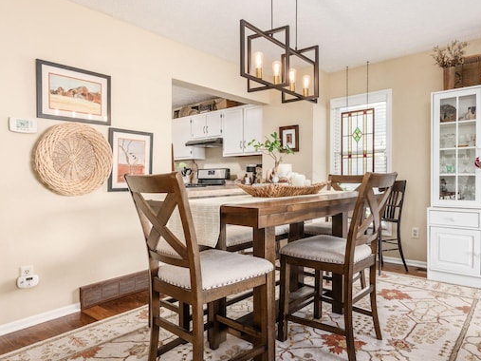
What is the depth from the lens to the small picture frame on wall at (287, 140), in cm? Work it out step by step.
Edge pixels: (293, 125), (293, 152)
Real span across the line of sight ≈ 37.0 cm
Apparent span = 152 - 125 = 27 px
Focal length ≈ 330 px
Distance = focal length · real span / apparent span = 330 · 37.0 / 27 = 452.2 cm
